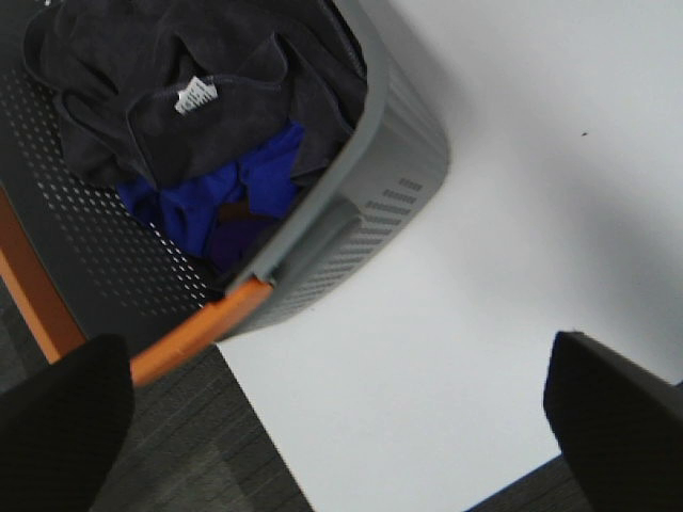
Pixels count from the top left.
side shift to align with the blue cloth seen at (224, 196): Left by 8.9cm
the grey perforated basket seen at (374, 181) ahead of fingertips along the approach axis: 17.4cm
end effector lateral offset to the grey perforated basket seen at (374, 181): Right by 2.1cm
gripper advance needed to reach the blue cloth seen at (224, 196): 31.1cm
